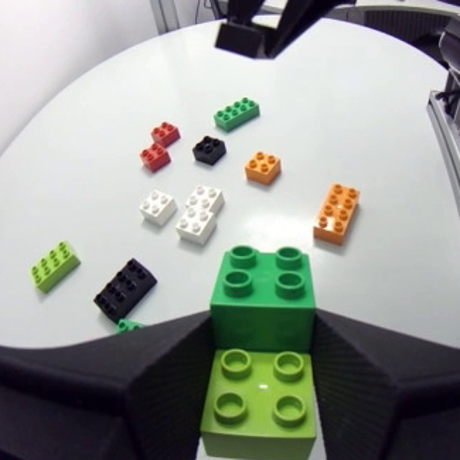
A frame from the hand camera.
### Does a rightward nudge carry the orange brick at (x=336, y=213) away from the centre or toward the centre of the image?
away from the centre

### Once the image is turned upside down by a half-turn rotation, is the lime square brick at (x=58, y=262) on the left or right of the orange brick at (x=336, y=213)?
right

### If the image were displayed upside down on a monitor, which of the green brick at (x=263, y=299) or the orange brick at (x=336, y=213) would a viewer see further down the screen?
the orange brick

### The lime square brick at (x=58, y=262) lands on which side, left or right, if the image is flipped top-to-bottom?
left

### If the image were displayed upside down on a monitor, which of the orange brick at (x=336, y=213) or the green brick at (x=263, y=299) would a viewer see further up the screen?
the green brick

